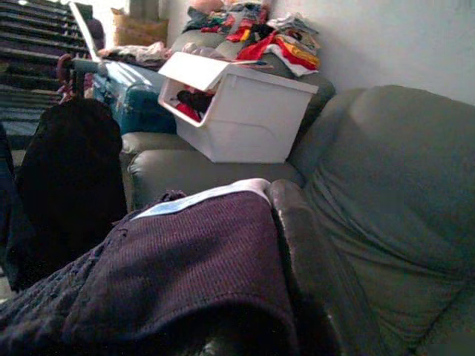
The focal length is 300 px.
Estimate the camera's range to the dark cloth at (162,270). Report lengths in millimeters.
roughly 63 mm
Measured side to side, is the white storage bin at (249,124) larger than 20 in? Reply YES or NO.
NO
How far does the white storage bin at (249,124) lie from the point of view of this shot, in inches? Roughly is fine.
roughly 33 in
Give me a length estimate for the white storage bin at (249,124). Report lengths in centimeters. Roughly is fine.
roughly 46 cm
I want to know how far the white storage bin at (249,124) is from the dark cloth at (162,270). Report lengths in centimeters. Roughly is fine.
roughly 80 cm
